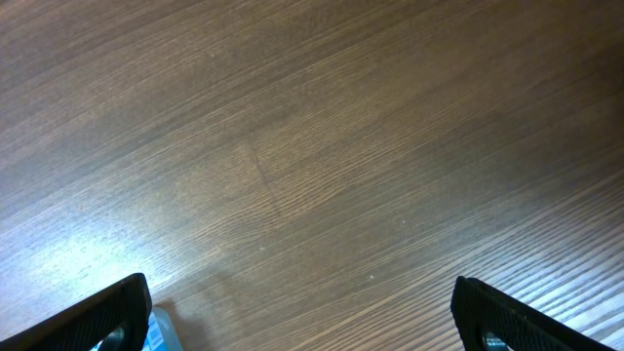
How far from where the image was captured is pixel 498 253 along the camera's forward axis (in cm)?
32.7

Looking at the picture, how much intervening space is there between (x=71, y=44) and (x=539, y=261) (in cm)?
57.2

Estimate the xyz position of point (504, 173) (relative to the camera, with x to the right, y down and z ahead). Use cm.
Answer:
(20.8, -0.1, 33.4)

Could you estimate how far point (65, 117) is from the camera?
0.359m

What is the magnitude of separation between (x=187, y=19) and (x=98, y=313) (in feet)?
1.222

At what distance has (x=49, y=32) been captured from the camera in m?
0.368

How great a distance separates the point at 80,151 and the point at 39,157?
0.158ft

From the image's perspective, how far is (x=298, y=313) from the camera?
330 millimetres

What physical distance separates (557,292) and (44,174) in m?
0.569

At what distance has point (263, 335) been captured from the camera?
1.082 feet

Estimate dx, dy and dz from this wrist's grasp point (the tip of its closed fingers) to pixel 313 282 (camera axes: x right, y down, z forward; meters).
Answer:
(0.005, 0.079, 0.238)

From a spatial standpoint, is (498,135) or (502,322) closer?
(502,322)

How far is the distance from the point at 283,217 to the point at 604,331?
345mm

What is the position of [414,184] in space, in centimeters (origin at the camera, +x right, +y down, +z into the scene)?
(11.3, 1.1, 33.7)

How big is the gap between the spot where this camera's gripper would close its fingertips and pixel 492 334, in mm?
49

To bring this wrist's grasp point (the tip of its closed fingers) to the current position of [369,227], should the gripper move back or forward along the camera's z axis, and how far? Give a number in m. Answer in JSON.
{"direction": "forward", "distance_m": 0.240}

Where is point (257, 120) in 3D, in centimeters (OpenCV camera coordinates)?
(-5.7, -6.0, 35.0)

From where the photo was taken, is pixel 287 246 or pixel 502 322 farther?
pixel 287 246

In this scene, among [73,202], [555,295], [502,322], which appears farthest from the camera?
[73,202]

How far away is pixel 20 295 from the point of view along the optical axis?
343 mm

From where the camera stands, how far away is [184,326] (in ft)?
1.097

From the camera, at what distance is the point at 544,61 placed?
34.3 cm

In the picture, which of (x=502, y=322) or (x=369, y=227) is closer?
(x=502, y=322)

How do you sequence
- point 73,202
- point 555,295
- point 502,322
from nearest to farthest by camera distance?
point 502,322
point 555,295
point 73,202

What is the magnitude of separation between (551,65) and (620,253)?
0.208 m

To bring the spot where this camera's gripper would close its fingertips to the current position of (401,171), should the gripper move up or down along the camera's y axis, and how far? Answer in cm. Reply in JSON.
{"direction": "up", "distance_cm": 3.8}

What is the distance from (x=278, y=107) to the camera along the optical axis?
1.149 feet
